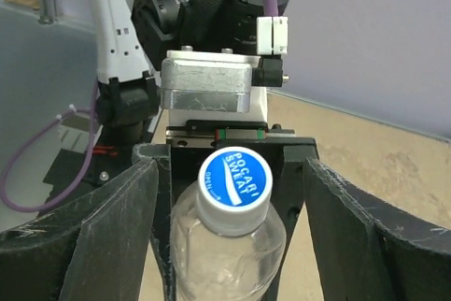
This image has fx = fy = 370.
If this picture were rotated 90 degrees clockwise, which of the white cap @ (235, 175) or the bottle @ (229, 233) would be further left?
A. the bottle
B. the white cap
A.
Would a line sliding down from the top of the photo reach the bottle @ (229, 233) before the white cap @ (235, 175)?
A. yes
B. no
B.
